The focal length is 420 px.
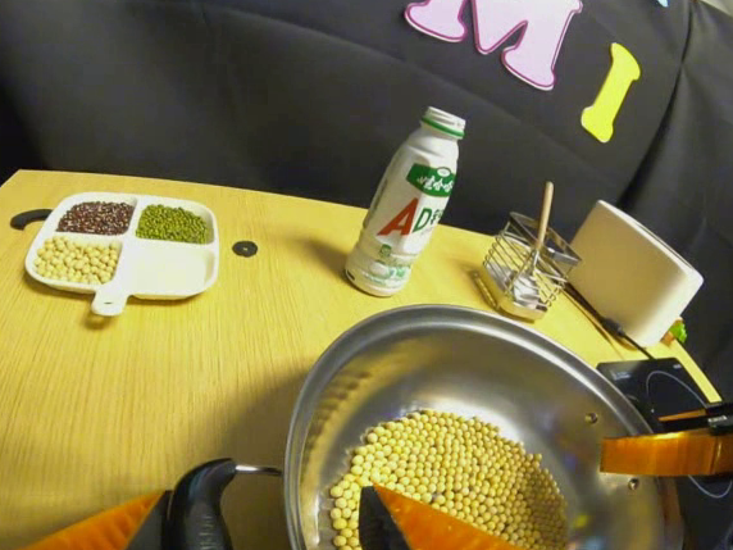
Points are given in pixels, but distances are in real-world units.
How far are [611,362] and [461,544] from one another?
0.47 meters

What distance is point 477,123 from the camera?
67.7 cm

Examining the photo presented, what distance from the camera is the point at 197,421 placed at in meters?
0.20

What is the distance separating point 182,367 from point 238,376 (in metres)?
0.04

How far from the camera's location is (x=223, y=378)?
9.47 inches

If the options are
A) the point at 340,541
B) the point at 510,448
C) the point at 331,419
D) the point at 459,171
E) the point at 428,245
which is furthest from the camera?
the point at 459,171

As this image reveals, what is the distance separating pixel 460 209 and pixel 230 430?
664 millimetres

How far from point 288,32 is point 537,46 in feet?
1.52

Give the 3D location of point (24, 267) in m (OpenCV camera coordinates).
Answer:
(-0.262, -0.013, 0.238)

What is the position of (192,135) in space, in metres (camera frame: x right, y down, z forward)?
(-0.221, -0.220, 0.487)

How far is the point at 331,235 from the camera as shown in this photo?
482mm

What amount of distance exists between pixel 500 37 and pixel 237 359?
2.321 feet

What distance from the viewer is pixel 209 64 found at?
44.2 cm

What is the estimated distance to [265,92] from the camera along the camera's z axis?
0.50 m

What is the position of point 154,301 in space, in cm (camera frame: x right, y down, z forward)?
(-15.5, 2.1, 27.2)

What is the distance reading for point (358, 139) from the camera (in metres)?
0.61

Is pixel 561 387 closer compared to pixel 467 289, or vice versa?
pixel 561 387

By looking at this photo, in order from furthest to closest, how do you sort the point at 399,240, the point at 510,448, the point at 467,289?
the point at 467,289 → the point at 399,240 → the point at 510,448

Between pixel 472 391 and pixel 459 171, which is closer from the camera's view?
pixel 472 391

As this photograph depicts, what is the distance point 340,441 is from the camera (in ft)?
0.70

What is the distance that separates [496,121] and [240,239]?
54.9 centimetres

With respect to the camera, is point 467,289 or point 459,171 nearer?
point 467,289

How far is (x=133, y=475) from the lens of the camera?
0.16 m
